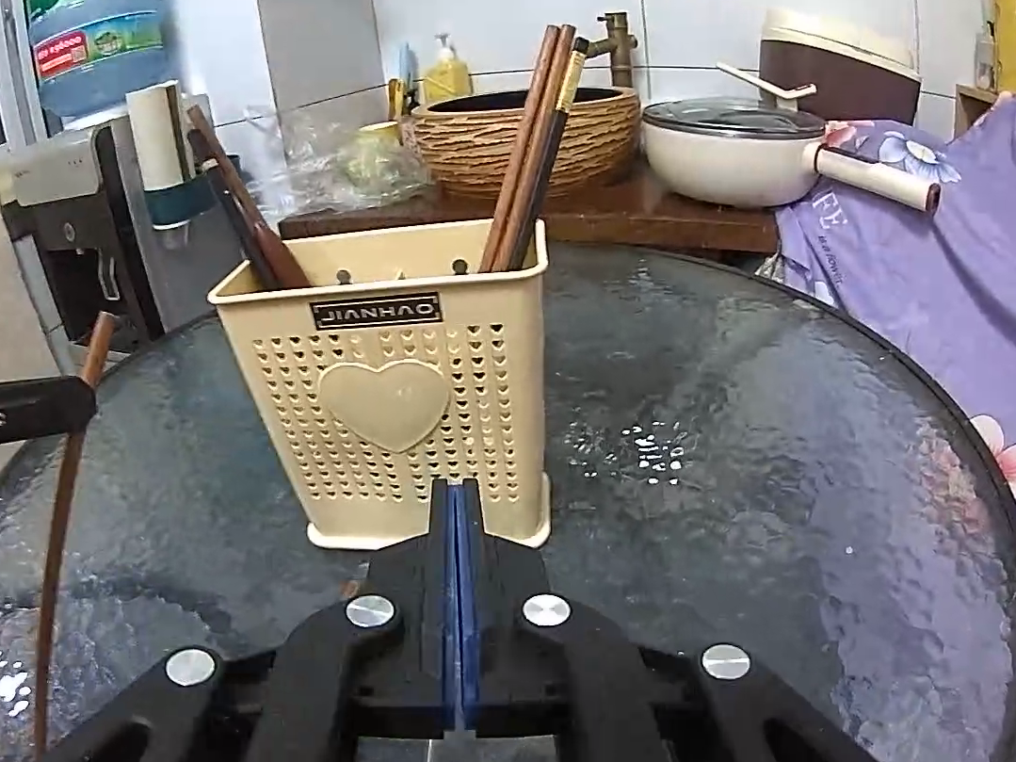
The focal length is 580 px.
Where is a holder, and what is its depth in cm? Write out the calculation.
Pixel: (394, 377)
Edge pixels: (249, 388), (543, 382)
Span in pixels = √((543 - 249)² + (388 - 382)²) = 294 px
True span ≈ 13.3 cm
Distance from the camera = focal length · true span / span in pixels = 580 · 13.3 / 294 = 26.2 cm
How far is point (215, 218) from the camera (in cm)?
103.1
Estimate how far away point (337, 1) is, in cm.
104.3
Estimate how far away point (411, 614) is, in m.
0.08
